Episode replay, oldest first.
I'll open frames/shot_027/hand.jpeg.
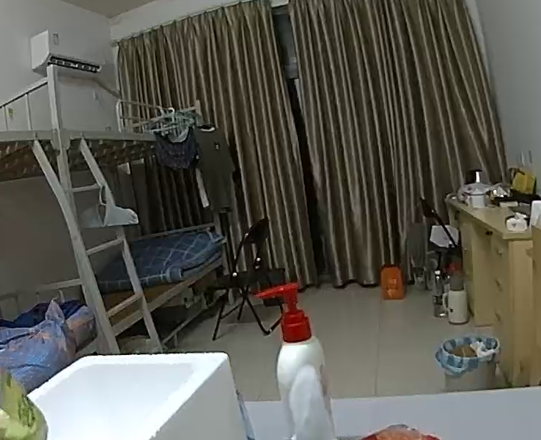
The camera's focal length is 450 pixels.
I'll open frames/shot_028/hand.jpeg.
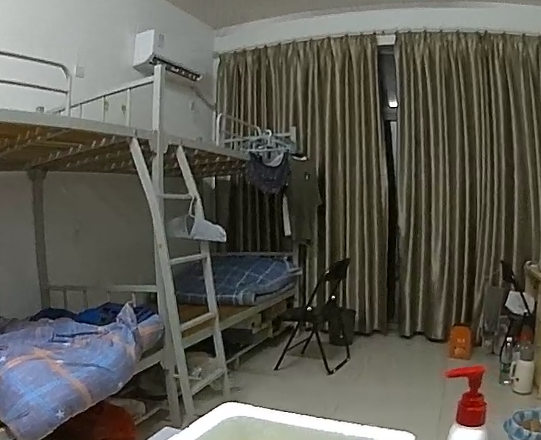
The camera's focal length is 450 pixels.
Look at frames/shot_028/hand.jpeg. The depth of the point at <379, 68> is 3.85 m.
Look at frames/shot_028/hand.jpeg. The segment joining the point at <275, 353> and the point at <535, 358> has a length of 1.92 m.
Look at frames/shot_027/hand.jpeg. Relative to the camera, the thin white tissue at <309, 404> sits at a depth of 0.10 m.
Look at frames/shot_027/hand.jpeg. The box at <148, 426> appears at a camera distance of 0.26 m.
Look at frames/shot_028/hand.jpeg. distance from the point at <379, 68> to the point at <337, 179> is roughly 1.11 m
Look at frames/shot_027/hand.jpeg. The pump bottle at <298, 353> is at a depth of 0.39 m.
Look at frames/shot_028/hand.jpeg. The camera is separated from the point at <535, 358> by 2.33 m.
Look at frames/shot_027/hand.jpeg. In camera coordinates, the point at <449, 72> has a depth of 3.47 m.
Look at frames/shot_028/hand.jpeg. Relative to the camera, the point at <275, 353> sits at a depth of 3.36 m.
